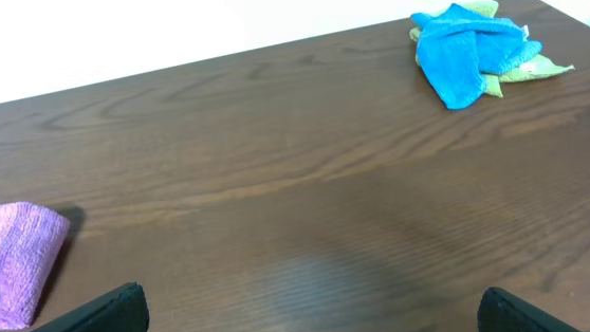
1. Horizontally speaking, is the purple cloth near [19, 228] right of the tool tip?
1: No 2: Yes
1
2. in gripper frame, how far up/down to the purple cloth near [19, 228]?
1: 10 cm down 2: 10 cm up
1
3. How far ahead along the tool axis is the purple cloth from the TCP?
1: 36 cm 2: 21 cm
2
